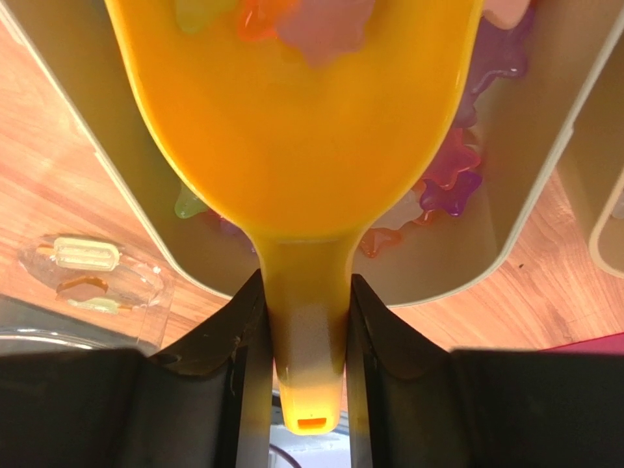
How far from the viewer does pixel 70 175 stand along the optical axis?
16.2cm

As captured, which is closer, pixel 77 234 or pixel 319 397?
pixel 319 397

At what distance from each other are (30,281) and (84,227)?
5.9 centimetres

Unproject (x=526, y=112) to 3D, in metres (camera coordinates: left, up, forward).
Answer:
(-0.059, 0.033, 0.113)

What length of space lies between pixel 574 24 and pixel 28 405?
0.389 ft

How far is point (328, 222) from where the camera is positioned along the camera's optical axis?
89mm

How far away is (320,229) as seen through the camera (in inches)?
3.53

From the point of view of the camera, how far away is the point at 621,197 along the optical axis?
0.139 metres

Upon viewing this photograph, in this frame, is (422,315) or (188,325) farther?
(188,325)

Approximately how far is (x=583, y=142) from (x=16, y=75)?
17.2 centimetres

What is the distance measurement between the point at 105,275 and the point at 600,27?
0.227 meters

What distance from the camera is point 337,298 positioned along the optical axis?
105 mm

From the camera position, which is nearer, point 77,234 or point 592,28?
point 592,28

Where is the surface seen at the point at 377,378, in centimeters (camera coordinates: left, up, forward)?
(-1.0, -2.2, 6.3)

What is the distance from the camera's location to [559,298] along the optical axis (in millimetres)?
239

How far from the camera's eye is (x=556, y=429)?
3.1cm

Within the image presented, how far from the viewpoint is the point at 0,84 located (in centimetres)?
12.9

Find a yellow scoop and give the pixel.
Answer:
[293,127]

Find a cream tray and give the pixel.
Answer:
(537, 185)
